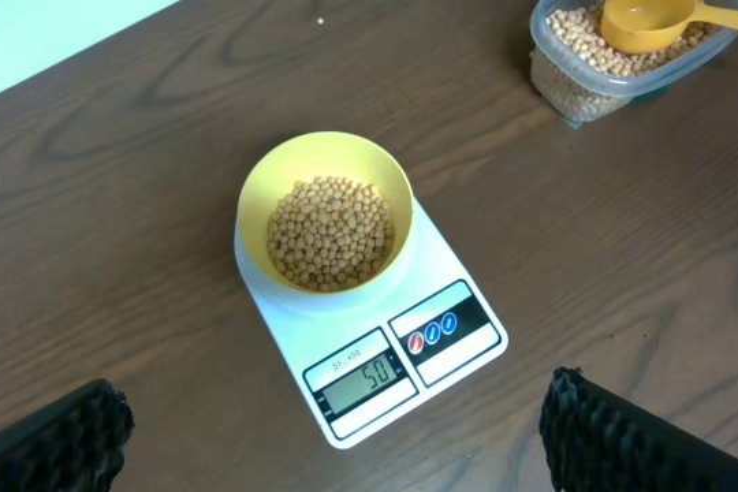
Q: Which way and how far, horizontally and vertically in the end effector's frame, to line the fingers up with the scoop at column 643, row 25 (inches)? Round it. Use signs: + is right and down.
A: [+10, -3]
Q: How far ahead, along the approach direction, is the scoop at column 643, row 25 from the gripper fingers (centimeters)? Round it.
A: 33
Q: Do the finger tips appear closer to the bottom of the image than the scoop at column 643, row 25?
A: yes
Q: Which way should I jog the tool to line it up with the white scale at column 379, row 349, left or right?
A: right
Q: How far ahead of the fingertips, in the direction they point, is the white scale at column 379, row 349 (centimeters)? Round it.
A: 19
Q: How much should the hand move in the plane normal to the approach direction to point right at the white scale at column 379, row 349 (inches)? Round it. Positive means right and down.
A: [+1, +5]
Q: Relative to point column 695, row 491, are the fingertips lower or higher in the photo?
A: higher
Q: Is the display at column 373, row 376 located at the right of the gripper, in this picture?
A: yes
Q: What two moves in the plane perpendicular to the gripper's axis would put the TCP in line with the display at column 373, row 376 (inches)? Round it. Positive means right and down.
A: [+1, +6]
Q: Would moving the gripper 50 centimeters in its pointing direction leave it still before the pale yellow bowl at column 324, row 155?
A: no
